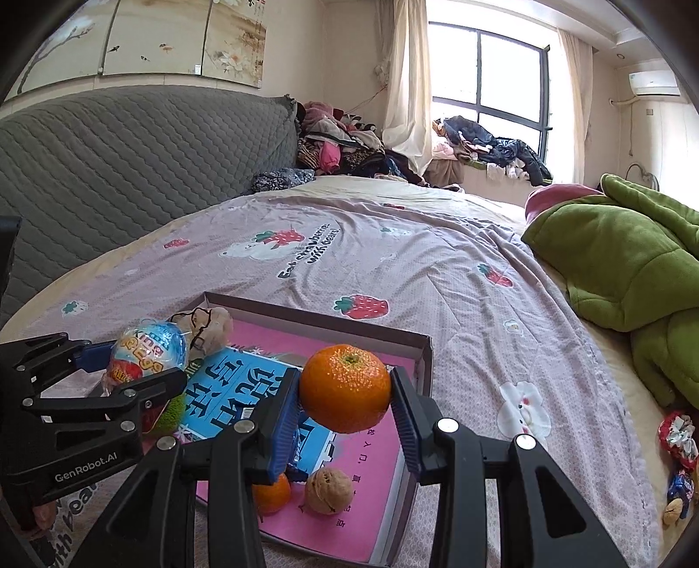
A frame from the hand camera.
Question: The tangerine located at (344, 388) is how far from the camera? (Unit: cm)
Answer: 10

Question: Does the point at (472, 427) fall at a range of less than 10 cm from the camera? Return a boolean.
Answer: False

